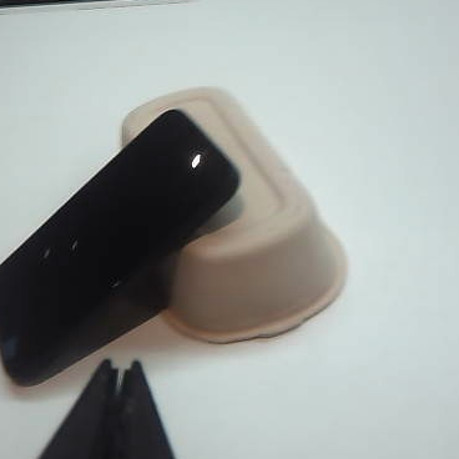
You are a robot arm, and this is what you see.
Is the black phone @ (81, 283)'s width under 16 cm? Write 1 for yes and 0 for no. 1
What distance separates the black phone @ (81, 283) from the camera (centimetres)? Maybe 30.2 cm.
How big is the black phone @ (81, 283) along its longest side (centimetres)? Looks like 16.1 cm.
